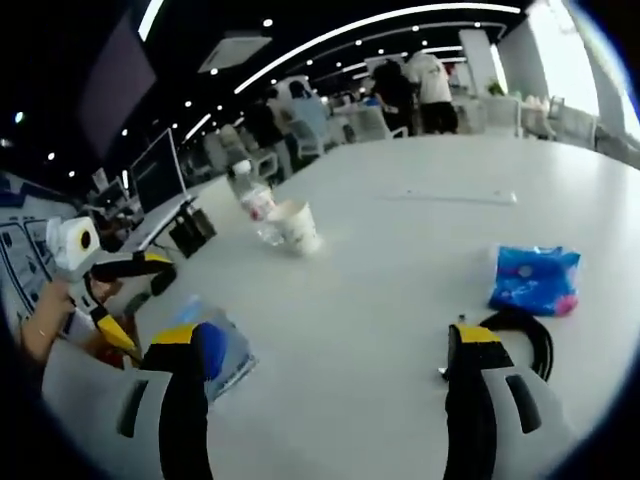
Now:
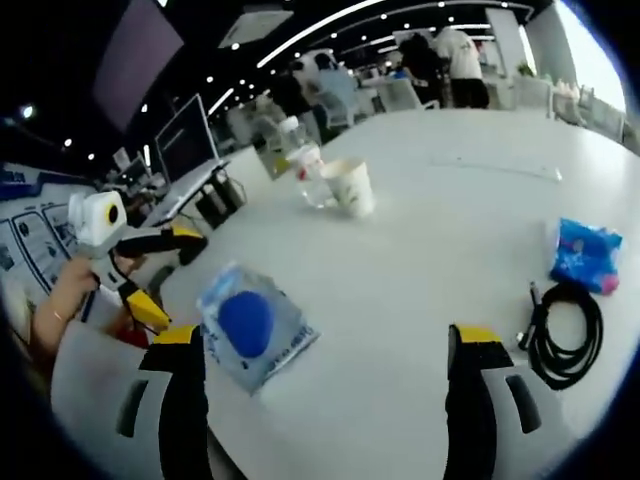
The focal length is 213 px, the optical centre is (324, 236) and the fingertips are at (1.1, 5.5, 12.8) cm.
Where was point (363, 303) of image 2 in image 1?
[299, 335]
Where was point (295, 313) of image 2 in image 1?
[243, 342]
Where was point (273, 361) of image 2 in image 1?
[223, 382]
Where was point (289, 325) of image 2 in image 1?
[237, 352]
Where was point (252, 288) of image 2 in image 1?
[210, 319]
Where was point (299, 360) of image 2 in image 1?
[243, 382]
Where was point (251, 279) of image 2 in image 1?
[210, 311]
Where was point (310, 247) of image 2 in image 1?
[260, 284]
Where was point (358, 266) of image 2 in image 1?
[298, 302]
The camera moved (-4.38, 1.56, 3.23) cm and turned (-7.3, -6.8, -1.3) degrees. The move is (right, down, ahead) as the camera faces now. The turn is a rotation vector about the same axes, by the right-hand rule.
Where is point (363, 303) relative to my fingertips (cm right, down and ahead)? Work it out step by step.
Same point in image 1: (299, 335)
Lens distortion: too large to triangulate
Depth ≈ 20.9 cm
Right of the camera ≈ 4.0 cm
Down from the camera ≈ 7.0 cm
From the fingertips = (right, down, depth) - fingertips = (4.0, 7.0, 20.9) - (1.1, 5.5, 12.8) = (2.9, 1.5, 8.1) cm
Between the fingers? no
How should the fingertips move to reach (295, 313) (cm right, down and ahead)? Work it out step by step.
Same point in image 1: (243, 342)
Lens distortion: too large to triangulate
Depth ≈ 20.9 cm
Right of the camera ≈ -3.0 cm
Down from the camera ≈ 8.1 cm
From the fingertips = (right, down, depth) - fingertips = (-3.0, 8.1, 20.9) - (1.1, 5.5, 12.8) = (-4.1, 2.6, 8.1) cm
Between the fingers? no
